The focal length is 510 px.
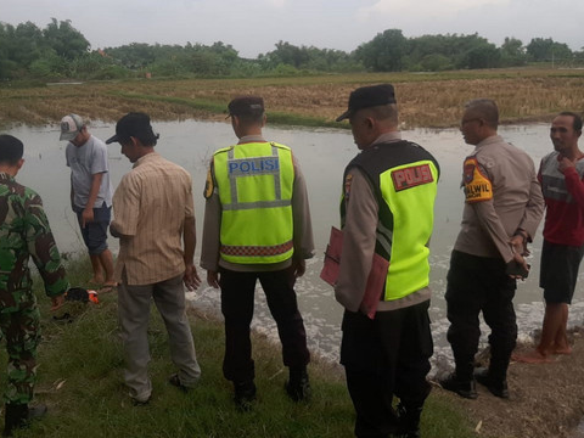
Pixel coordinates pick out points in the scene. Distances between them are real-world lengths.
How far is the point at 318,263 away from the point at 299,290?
790 millimetres

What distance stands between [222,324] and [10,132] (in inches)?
649

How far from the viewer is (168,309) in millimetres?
3185

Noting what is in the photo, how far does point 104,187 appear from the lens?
482 cm

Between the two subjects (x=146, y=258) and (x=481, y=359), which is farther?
(x=481, y=359)

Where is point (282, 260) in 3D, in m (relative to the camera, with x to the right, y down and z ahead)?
(-0.05, 0.24, 2.91)

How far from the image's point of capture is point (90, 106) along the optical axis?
982 inches

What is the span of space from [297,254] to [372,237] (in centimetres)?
89

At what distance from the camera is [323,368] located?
3.99 metres

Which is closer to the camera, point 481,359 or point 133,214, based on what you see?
point 133,214

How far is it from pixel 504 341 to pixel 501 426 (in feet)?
1.74

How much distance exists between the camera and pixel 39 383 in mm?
3454

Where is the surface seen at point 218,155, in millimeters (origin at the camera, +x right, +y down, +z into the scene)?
(-412, -357, 2867)

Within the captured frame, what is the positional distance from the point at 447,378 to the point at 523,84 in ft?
117

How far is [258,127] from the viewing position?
2911mm

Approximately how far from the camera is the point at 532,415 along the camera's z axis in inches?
130

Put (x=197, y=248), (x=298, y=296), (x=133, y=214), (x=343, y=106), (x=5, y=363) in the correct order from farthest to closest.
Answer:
(x=343, y=106), (x=197, y=248), (x=298, y=296), (x=5, y=363), (x=133, y=214)

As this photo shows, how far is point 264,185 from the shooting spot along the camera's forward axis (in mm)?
2840

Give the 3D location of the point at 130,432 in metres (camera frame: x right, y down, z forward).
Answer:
(-0.89, 1.18, 2.82)

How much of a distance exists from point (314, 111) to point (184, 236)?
803 inches

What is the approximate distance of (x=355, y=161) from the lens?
7.55ft

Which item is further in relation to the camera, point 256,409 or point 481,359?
point 481,359

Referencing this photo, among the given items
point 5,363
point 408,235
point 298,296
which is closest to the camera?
point 408,235
